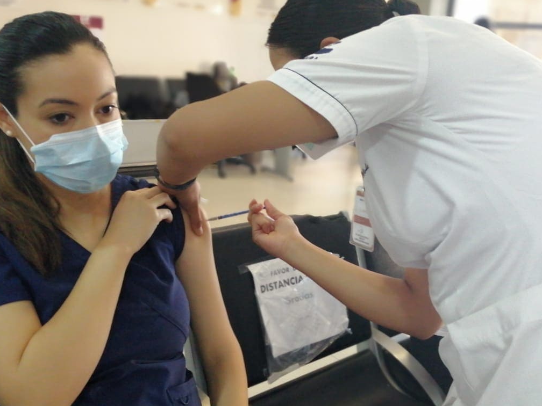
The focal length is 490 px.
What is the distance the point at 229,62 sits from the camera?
604 cm

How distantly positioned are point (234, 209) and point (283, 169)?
71.6 inches

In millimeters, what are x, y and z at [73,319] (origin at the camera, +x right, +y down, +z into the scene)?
(-325, 192, 791)

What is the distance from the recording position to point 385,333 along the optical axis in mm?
1739

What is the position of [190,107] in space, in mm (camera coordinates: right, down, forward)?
(-112, -134, 683)

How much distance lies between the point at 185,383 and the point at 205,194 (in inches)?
150

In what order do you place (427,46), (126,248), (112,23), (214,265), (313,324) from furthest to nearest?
1. (112,23)
2. (313,324)
3. (214,265)
4. (126,248)
5. (427,46)

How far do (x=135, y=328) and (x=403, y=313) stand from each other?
0.54m

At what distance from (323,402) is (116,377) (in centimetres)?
82

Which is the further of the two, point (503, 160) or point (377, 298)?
point (377, 298)

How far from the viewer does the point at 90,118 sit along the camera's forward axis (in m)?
0.98

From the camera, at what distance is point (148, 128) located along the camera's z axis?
1431mm

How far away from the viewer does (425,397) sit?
5.07 feet

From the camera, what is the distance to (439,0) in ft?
23.4

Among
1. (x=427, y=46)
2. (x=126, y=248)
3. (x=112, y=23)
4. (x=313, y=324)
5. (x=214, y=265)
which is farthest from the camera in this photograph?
(x=112, y=23)

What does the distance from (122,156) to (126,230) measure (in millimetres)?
209

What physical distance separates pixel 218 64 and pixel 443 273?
17.7ft

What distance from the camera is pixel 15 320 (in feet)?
2.58

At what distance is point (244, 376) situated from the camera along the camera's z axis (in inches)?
44.8

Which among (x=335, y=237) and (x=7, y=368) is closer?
(x=7, y=368)

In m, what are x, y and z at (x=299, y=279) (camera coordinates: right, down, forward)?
(0.09, 0.23, 1.47)

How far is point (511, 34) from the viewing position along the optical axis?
22.9ft

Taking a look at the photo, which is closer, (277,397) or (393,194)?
(393,194)
